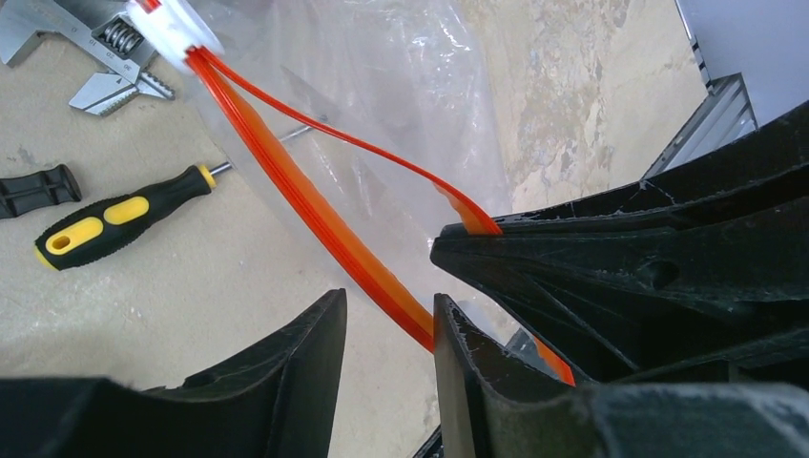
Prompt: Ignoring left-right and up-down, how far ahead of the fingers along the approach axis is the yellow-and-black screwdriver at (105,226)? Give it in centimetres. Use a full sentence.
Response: The remaining forward travel before the fingers are even with the yellow-and-black screwdriver at (105,226) is 8.0 centimetres.

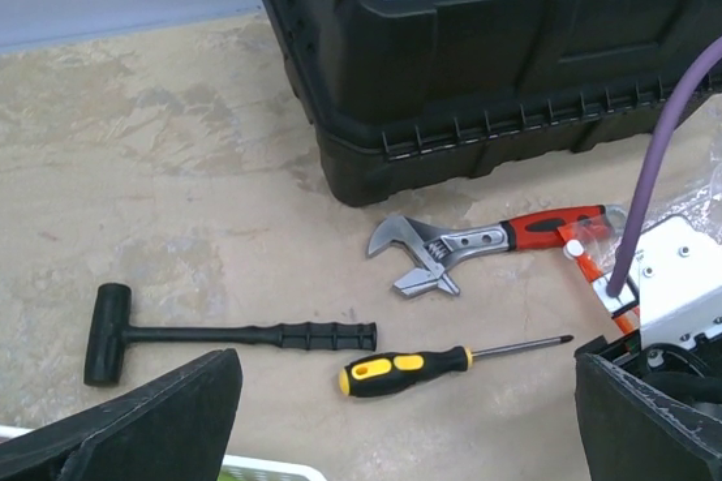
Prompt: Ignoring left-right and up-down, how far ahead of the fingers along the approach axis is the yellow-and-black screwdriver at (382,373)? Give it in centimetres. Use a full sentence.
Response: The remaining forward travel before the fingers are even with the yellow-and-black screwdriver at (382,373) is 13.7 centimetres.

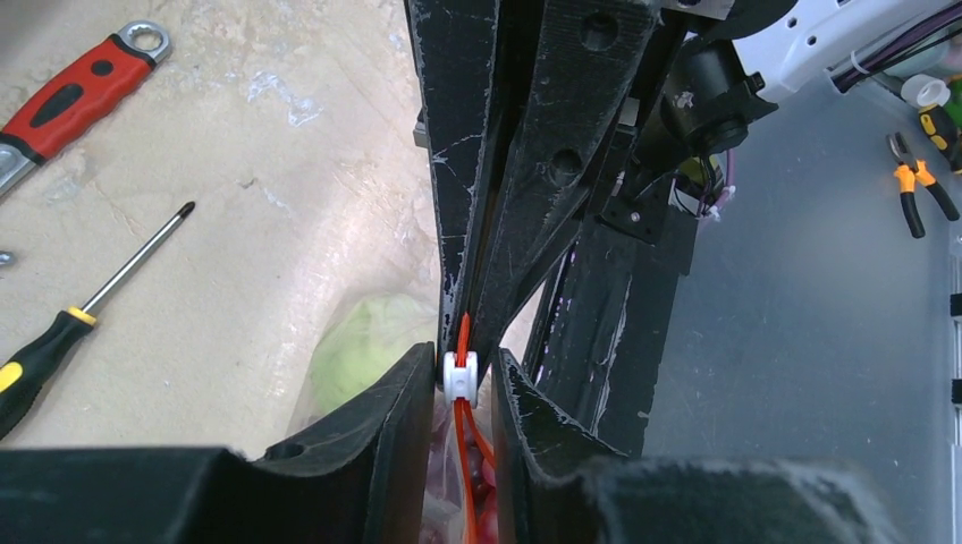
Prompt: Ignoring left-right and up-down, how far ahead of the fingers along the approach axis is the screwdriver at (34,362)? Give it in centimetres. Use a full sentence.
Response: The remaining forward travel before the fingers are even with the screwdriver at (34,362) is 7.3 centimetres.

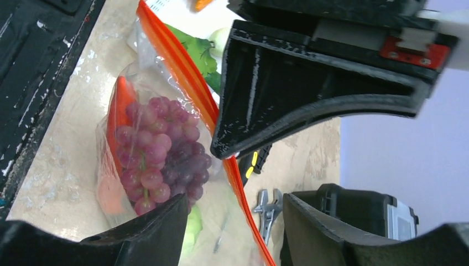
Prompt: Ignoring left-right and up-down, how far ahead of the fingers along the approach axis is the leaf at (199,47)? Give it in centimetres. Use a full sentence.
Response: The remaining forward travel before the fingers are even with the leaf at (199,47) is 31.7 centimetres.

